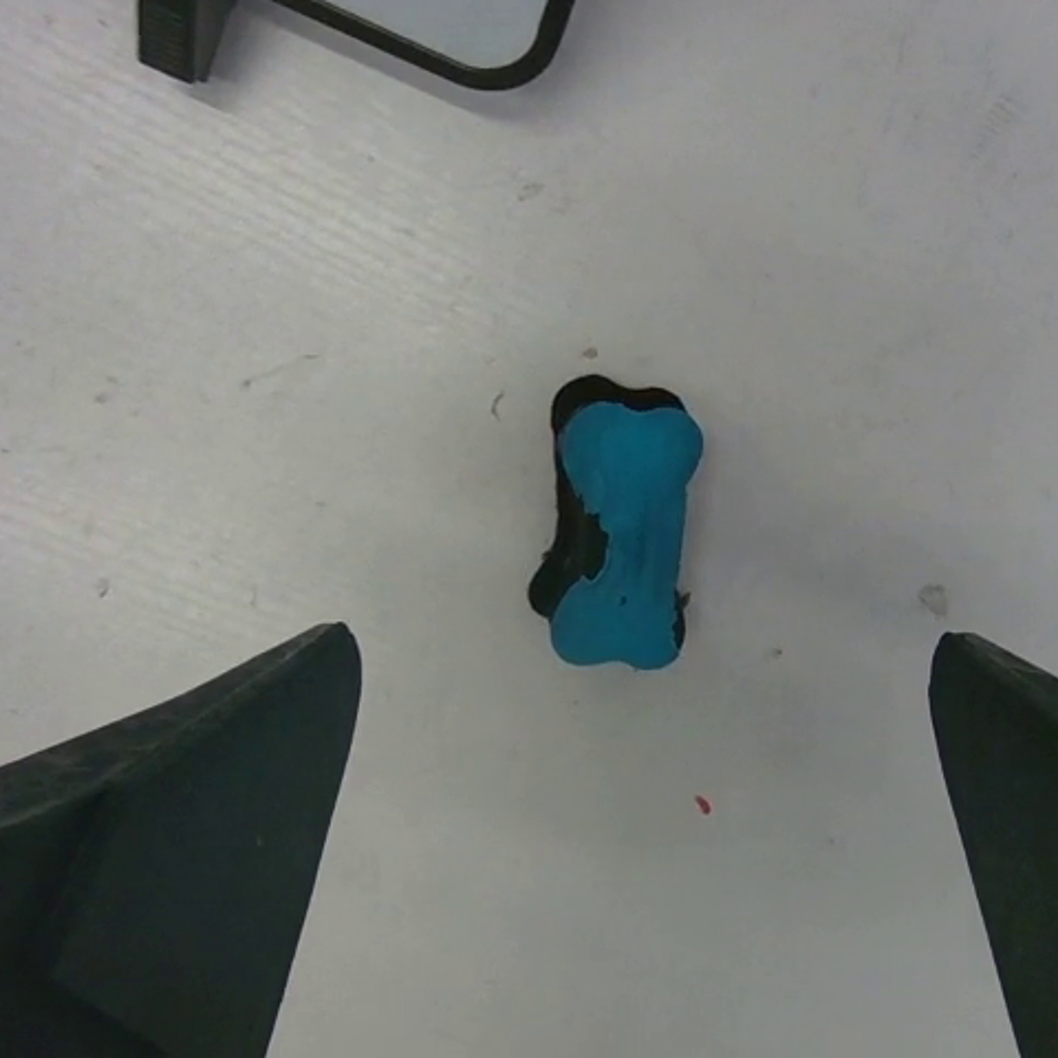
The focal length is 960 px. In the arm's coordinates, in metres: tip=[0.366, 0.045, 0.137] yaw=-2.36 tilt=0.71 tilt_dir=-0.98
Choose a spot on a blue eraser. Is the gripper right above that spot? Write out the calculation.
Blue eraser: at (607, 596)
Going straight down, the gripper lands at: (580, 526)
Offset right in the picture ≈ 0.008 m
Offset up in the picture ≈ -0.019 m
Picture right, in the arm's axes = (cos(yaw), sin(yaw)) = (cos(-2.36), sin(-2.36)) = (-0.710, -0.704)
Picture up, in the arm's axes = (-sin(yaw), cos(yaw)) = (0.704, -0.710)
Move = offset right · picture right + offset up · picture up = 0.008 · (-0.710, -0.704) + (-0.019) · (0.704, -0.710) = (-0.019, 0.008) m
Goal = tip + move = (0.366, 0.045) + (-0.019, 0.008) = (0.347, 0.053) m
Distance to move = √((-0.019)² + 0.008²) = 0.021 m
Lined up (within 0.02 m)? 0.021 ≥ 0.02, so no
